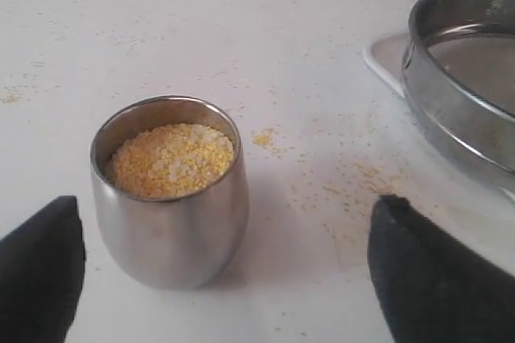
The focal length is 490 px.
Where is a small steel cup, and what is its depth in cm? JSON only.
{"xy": [173, 243], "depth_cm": 20.3}
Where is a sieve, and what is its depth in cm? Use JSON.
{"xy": [470, 69], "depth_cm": 37.6}
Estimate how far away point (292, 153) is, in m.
0.315
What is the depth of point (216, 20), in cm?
45.3
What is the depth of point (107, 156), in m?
0.227
